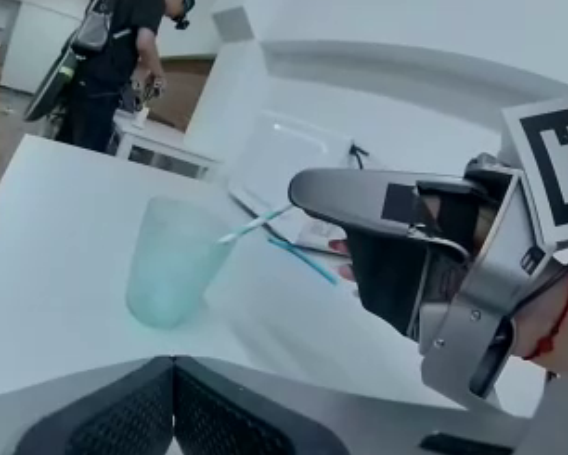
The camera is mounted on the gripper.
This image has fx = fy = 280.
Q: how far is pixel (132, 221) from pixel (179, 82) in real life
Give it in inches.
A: 107.2
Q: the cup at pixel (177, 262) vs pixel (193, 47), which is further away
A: pixel (193, 47)
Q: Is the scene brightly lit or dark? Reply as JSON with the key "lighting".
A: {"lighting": "bright"}
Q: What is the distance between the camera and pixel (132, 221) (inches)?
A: 13.7
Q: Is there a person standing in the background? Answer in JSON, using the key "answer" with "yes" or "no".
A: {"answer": "yes"}
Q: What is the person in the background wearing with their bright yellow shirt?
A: The person's shirt is black, not bright yellow.
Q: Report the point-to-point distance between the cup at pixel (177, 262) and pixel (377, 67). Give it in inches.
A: 53.3
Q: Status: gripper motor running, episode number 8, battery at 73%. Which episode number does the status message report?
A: The status message reports episode number 8.
